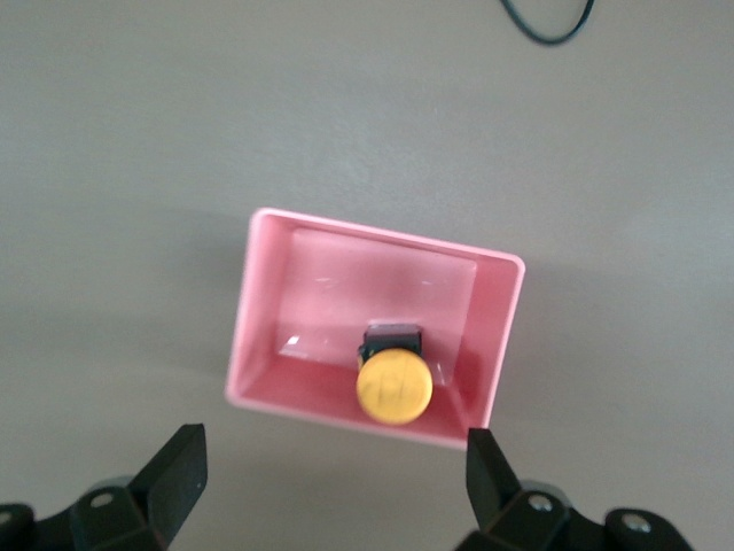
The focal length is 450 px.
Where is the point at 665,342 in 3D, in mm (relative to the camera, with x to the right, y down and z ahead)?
(204, 45, 304)

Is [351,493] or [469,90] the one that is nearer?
[469,90]

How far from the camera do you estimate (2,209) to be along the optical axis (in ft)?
0.99

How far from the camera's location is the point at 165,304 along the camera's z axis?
0.31 m

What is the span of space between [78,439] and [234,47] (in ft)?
0.97

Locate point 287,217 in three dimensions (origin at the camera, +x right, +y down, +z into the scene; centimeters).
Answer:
(-4.4, -3.2, 23.5)

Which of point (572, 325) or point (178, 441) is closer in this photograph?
point (178, 441)

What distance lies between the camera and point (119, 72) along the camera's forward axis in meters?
0.29

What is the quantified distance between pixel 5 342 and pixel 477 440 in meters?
0.34

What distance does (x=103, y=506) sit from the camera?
103 mm

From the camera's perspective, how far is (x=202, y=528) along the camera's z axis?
1.073 ft

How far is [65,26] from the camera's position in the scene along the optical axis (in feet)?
0.94

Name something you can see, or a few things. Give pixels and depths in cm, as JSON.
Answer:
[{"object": "pink box", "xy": [379, 288], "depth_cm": 30.1}]

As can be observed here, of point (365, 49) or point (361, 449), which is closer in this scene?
point (365, 49)

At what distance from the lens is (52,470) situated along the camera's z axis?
0.32 metres

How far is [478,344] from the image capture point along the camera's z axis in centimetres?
26.9

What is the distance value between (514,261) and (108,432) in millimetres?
304

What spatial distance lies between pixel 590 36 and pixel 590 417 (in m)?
0.26
